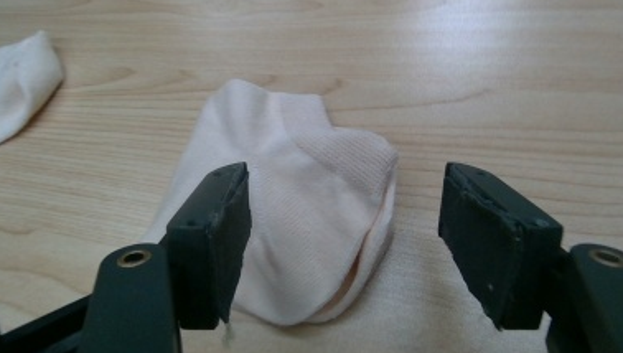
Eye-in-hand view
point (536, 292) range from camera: 68 millimeters.
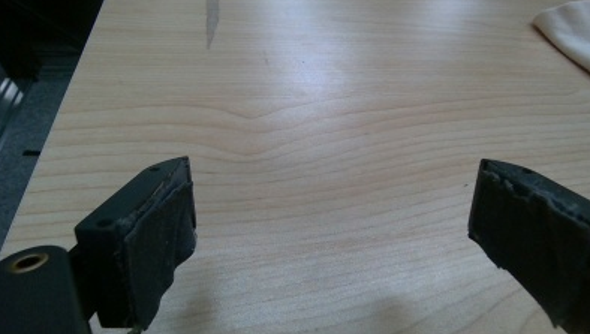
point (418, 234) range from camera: 132 millimeters.
